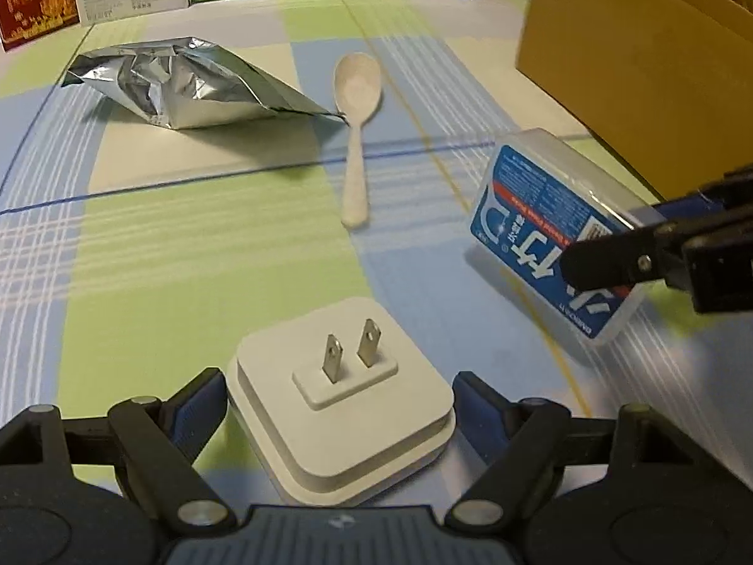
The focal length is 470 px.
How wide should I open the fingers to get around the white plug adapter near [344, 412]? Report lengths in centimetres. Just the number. 5.9
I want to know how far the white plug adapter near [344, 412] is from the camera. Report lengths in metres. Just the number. 0.128
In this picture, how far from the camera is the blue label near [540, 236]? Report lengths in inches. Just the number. 6.9
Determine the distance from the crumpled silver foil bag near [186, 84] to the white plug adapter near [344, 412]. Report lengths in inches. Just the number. 8.8
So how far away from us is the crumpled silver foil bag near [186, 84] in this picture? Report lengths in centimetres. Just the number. 26.2
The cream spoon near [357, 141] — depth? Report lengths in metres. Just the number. 0.285
